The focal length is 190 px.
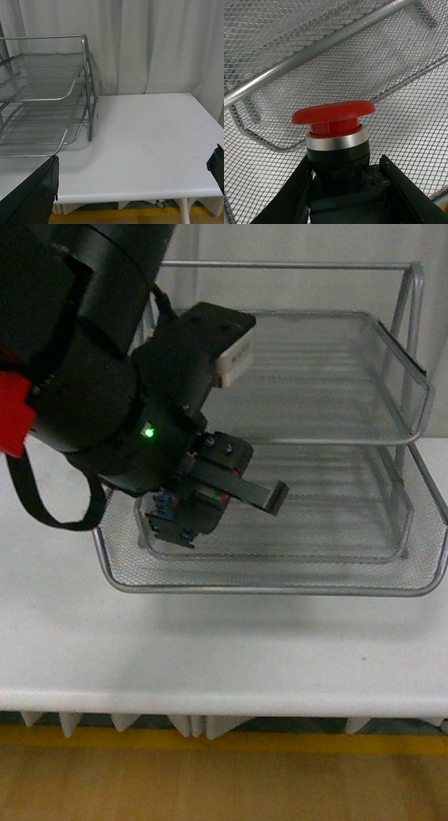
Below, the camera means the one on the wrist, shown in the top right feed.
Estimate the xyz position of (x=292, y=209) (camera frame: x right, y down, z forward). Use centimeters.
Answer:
(-1.5, 3.3, 6.1)

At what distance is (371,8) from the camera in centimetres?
9.8

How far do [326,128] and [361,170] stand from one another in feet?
0.077

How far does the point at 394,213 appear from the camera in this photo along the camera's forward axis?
0.077 metres

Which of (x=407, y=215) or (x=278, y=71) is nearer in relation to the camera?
(x=407, y=215)

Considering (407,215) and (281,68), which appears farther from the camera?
(281,68)

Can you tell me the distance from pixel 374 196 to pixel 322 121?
0.037 meters

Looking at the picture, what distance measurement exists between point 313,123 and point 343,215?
0.039 m

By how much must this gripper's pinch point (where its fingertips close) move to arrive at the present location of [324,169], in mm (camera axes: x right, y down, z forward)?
(-9, 1, -25)

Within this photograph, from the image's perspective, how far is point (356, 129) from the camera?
8.1 cm

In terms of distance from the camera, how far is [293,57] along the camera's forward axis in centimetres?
9.0

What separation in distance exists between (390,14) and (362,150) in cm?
7.0

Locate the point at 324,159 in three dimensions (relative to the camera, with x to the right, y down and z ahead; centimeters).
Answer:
(-0.5, 2.0, 7.7)

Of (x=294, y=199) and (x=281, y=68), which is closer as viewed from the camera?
(x=294, y=199)

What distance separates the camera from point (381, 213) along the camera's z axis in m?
0.076

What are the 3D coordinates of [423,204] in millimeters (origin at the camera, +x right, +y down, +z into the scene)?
(31, 33, 67)

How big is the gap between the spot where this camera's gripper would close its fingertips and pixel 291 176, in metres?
0.033

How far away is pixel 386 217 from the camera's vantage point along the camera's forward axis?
0.253 feet

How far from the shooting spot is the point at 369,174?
87mm

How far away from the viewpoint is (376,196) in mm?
75

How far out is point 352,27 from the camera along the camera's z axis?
3.62 inches

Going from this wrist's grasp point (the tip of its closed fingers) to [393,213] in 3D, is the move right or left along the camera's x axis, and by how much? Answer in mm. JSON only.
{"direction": "right", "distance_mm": 20}

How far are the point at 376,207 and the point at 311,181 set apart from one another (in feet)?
0.095
